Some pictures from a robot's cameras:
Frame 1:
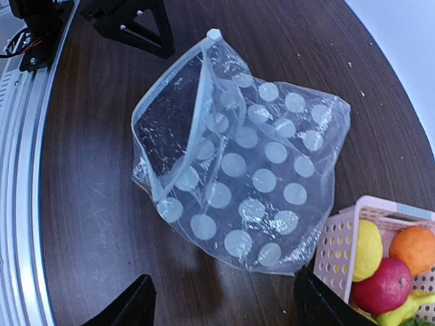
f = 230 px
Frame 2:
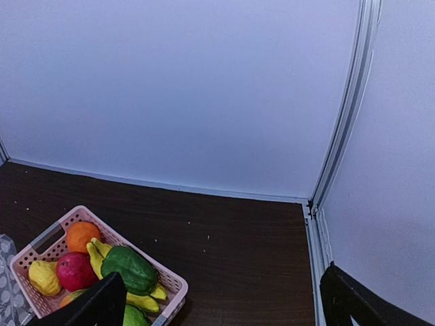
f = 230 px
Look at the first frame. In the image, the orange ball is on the right.
